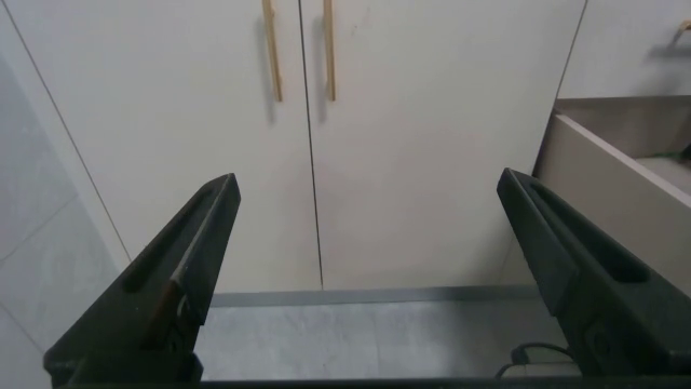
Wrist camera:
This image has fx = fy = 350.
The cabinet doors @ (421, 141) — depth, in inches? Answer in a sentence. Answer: The camera is separated from the cabinet doors @ (421, 141) by 23.0 inches.
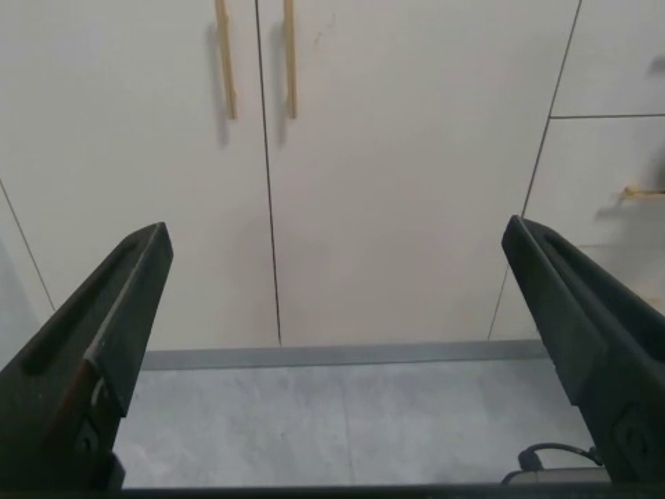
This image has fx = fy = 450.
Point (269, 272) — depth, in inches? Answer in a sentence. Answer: The camera is separated from point (269, 272) by 29.5 inches.
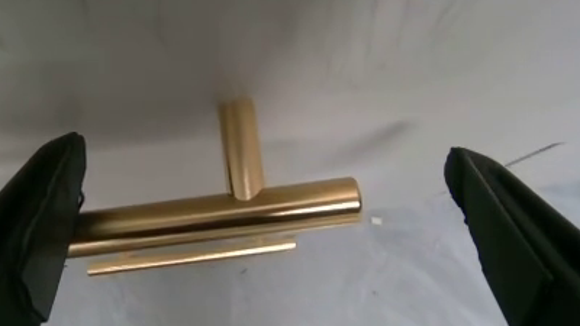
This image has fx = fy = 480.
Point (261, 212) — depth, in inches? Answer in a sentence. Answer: The camera is separated from point (261, 212) by 5.1 inches.
